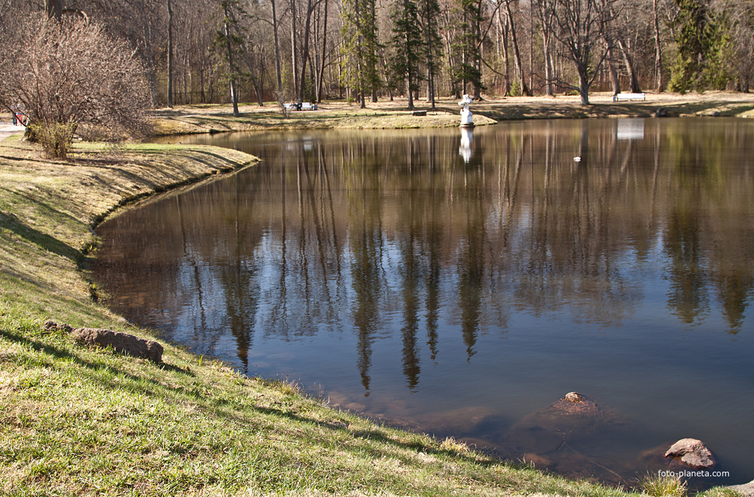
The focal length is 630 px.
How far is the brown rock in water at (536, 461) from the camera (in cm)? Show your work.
Edges: (523, 455), (549, 465)
Actual size: about 28.5 cm
Apparent size = sqrt((549 - 523)^2 + (465 - 455)^2) = 28 px
Depth = focal length * actual size / apparent size = 630 * 28.5 / 28 = 641.2 cm
